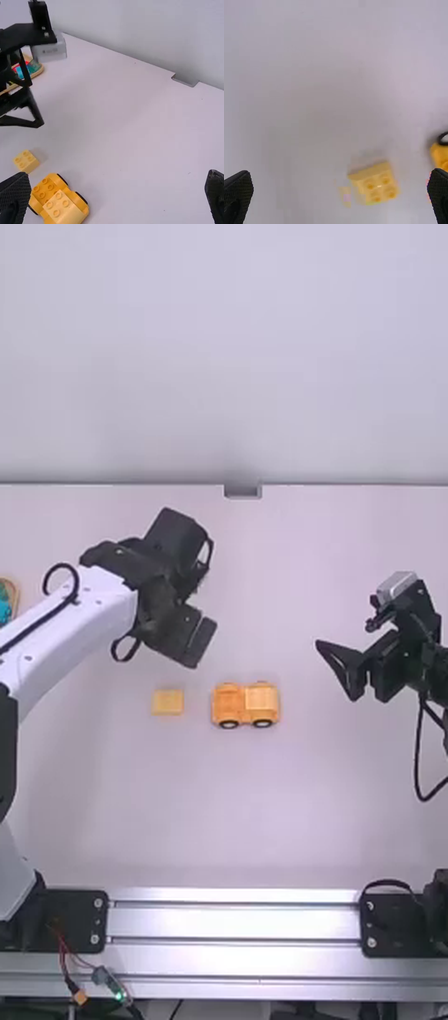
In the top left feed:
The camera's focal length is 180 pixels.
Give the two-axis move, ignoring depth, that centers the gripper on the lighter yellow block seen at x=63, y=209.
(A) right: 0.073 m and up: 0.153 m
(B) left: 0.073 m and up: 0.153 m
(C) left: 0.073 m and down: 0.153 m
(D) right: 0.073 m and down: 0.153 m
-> C
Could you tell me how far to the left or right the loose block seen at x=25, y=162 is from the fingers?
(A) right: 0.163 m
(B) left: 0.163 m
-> B
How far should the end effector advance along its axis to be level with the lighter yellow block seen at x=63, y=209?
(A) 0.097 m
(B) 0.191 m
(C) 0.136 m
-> A
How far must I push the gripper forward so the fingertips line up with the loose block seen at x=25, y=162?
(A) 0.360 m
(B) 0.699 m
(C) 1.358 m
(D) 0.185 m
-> D
